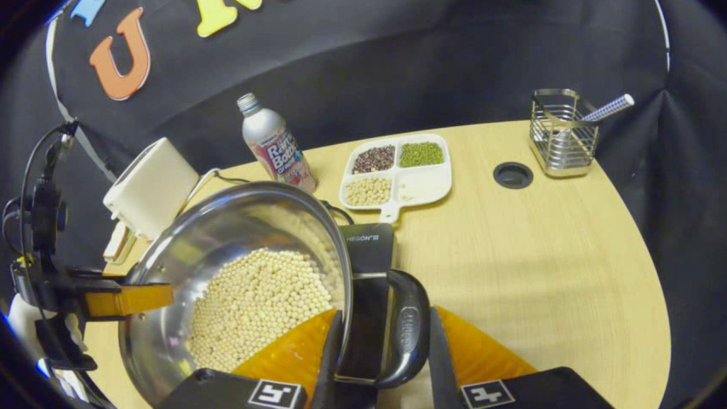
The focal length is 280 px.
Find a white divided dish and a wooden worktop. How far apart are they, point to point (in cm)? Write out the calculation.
White divided dish: at (399, 169), depth ≈ 37.8 cm
Wooden worktop: at (558, 280), depth ≈ 21.6 cm
Gap across the image ≈ 20.0 cm
Depth gap = 37.8 − 21.6 = 16.2 cm
Total distance = √(gap across the image² + depth gap²) = √(20.0² + 16.2²) = 25.7 cm
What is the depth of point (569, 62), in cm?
37.6
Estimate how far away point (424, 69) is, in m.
0.47
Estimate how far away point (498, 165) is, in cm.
34.1
